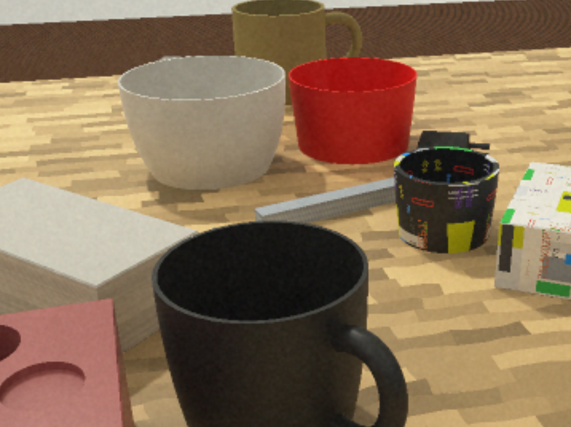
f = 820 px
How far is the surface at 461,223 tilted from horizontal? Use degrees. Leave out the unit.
85
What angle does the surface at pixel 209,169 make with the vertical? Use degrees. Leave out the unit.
19
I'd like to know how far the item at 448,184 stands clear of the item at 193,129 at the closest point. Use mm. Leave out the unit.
106
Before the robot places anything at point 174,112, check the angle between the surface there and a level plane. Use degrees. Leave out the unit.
88
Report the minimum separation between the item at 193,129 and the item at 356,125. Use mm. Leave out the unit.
9
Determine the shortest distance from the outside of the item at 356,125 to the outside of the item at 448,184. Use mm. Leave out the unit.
87
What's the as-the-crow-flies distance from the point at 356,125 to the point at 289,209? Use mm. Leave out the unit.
110
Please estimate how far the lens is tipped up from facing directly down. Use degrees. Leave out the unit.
65
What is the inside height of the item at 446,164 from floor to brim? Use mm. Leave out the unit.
41
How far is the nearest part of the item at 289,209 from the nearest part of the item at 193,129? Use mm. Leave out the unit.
57
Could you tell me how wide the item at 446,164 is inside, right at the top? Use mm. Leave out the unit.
54
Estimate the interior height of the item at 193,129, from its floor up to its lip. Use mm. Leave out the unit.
63
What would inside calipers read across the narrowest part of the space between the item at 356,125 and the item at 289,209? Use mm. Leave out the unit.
54
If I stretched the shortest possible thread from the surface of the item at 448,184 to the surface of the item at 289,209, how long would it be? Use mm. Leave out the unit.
25
